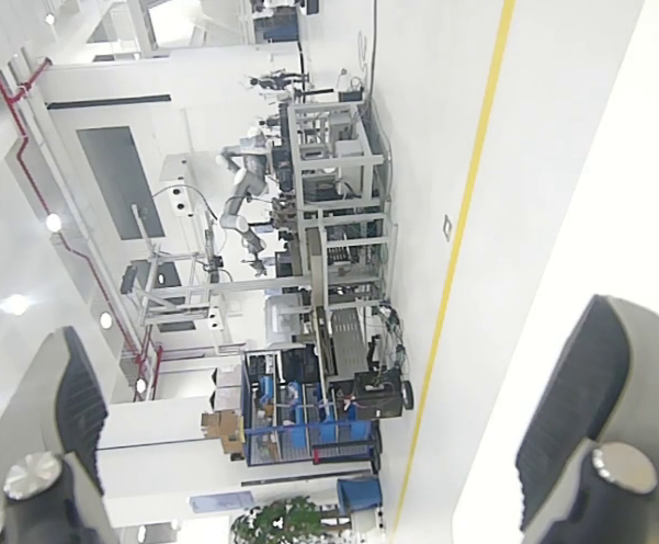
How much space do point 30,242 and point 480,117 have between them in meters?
5.168

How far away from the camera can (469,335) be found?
8.782 ft

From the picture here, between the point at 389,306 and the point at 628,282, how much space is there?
168.64 inches

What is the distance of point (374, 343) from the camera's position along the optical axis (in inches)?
191.11

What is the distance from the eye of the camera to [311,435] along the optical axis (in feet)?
18.429

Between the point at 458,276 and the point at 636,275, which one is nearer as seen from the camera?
the point at 636,275

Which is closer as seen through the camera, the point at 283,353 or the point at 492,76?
the point at 492,76

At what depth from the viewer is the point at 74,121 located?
19.628 ft

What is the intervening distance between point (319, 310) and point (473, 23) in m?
2.902

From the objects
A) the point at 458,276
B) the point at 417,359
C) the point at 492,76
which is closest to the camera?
the point at 492,76

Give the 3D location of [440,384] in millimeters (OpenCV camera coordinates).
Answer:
(740, 771, 3281)

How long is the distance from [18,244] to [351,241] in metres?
3.723

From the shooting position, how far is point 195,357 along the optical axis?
6.416m

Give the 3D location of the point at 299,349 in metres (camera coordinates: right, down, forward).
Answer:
(-0.324, 0.839, 5.155)

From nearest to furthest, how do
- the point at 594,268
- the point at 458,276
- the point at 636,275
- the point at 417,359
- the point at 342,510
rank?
the point at 636,275 < the point at 594,268 < the point at 458,276 < the point at 417,359 < the point at 342,510

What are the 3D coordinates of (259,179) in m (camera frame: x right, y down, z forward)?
(-0.644, -0.818, 4.451)

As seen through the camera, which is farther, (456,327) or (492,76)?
(456,327)

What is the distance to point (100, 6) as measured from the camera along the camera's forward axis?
5946mm

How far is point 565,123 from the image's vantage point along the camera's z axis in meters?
1.638

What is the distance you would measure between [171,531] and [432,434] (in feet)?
16.281

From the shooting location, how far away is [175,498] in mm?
5484

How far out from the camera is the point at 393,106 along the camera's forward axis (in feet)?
12.570

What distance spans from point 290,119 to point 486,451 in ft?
11.820
